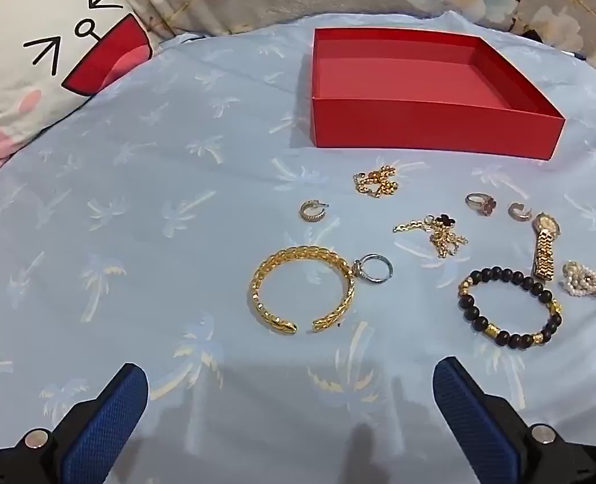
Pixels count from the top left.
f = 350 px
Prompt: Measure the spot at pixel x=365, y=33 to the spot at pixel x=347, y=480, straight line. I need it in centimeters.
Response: 49.3 cm

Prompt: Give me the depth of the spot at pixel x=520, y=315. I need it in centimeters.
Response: 17.6 cm

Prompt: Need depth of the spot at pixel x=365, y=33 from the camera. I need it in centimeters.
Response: 41.6 cm

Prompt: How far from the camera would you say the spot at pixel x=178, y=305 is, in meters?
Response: 0.201 m

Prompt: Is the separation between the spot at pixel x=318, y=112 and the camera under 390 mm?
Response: Yes

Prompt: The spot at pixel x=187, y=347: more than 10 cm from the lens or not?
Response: Yes

